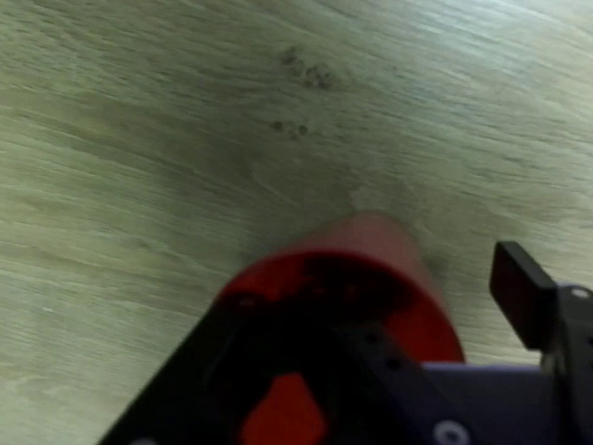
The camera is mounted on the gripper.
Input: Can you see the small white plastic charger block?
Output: No
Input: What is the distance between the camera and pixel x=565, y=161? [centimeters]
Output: 19.4 cm
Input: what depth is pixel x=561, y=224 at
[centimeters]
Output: 20.3 cm
